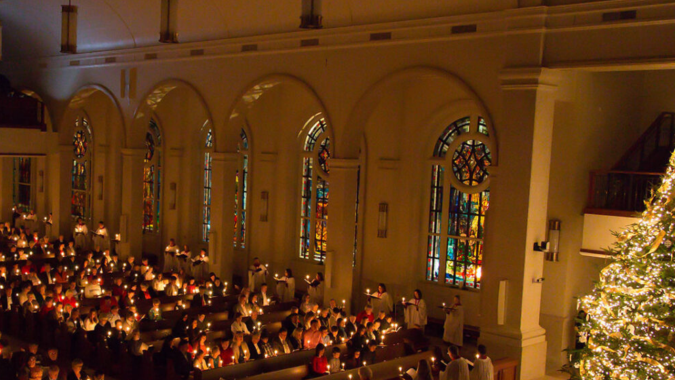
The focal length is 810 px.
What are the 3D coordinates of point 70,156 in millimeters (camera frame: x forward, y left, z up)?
(26747, 8988, 1147)

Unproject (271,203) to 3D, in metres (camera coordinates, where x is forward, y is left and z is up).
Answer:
(22.26, 1.84, -0.36)

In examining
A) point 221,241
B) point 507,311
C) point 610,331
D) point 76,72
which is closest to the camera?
point 610,331

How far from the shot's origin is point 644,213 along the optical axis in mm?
12283

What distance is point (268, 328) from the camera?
15.8 meters

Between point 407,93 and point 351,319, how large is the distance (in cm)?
584

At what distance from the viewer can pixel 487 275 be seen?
610 inches

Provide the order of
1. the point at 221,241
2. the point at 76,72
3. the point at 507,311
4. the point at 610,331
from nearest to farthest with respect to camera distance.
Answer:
the point at 610,331
the point at 507,311
the point at 221,241
the point at 76,72

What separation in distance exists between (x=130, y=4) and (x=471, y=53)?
9.77 meters

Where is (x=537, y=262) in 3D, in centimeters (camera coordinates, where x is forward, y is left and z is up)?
(1510, -358, -133)

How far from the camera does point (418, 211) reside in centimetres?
1958

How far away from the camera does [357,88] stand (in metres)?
17.8

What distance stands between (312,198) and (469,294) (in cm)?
532

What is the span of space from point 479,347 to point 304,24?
231 inches

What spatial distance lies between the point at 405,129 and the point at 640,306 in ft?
29.4

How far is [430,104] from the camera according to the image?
62.9 feet

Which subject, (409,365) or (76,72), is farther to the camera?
(76,72)

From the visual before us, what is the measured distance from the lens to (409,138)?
1967 cm

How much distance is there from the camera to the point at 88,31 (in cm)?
2392

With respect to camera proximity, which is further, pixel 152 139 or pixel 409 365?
pixel 152 139

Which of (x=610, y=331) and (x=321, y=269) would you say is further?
(x=321, y=269)

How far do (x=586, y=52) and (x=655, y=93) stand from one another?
2.98 meters

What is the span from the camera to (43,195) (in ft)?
91.7
